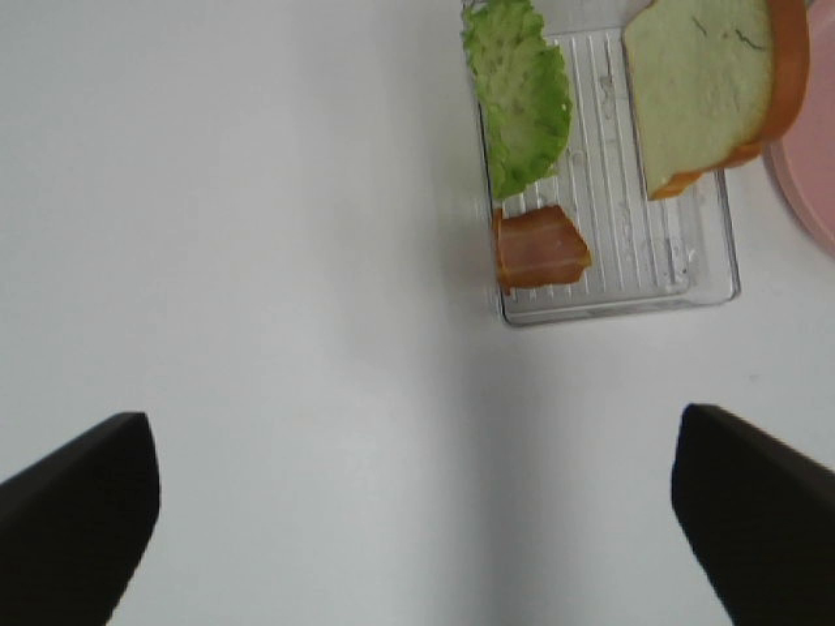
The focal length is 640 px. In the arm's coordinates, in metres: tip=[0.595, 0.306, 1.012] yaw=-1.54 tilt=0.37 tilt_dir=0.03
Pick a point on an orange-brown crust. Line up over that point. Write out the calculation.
Orange-brown crust: pixel (789, 26)
Going straight down, the gripper lands at: (405, 340)
Error right in the picture ≈ 0.158 m
Error up in the picture ≈ 0.144 m
Picture right, in the arm's axes = (cos(yaw), sin(yaw)) = (cos(-1.54), sin(-1.54)) = (0.031, -1.000)
Picture up, in the arm's axes = (-sin(yaw), cos(yaw)) = (1.000, 0.031)
Move = error right × picture right + error up × picture up = 0.158 × (0.031, -1.000) + 0.144 × (1.000, 0.031) = (0.149, -0.154) m
Goal = tip + move = (0.595, 0.306) + (0.149, -0.154) = (0.744, 0.152) m
Length of the move = √(0.149² + (-0.154)²) = 0.214 m
Lined up already (within 0.02 m)? 0.214 ≥ 0.02, so no
